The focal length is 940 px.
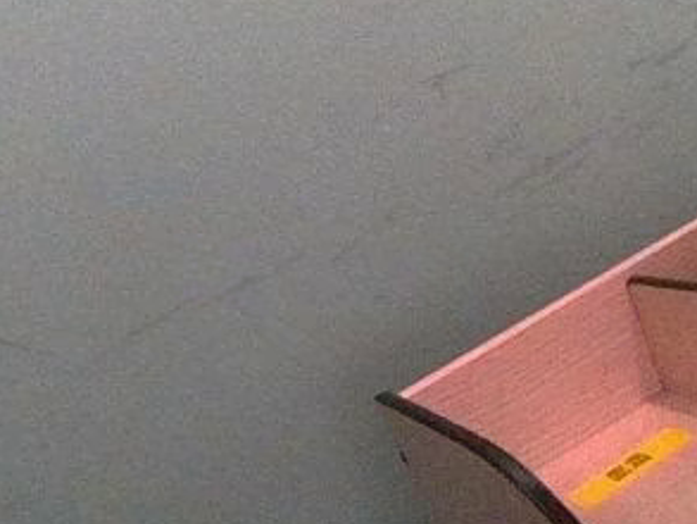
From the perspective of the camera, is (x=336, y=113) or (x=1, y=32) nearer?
(x=1, y=32)

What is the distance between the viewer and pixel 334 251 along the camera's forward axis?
39.5 cm

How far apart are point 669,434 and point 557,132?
0.473ft

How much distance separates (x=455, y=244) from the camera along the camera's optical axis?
0.414 metres

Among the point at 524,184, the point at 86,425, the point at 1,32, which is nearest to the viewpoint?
the point at 1,32

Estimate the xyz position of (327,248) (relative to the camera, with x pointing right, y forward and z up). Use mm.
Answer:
(-9, 394, 5)

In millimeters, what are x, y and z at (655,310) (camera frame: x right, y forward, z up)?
(116, 356, -18)

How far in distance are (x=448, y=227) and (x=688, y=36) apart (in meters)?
0.147

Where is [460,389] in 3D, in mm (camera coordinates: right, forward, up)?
(41, 348, -47)

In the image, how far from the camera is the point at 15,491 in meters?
0.369

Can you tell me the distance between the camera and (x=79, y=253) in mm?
360

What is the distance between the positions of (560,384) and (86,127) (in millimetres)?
205

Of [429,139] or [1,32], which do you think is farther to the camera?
[429,139]

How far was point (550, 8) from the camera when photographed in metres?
0.407

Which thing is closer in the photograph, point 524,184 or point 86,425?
point 86,425

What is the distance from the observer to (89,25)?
1.132 ft

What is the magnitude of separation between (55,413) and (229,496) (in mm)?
83

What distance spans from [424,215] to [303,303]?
0.213ft

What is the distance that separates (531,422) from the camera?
359 mm

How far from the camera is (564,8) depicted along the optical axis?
0.410m

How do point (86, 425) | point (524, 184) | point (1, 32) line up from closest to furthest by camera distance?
point (1, 32) → point (86, 425) → point (524, 184)

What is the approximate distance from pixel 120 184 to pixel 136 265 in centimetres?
3.3

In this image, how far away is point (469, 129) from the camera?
40.6 cm
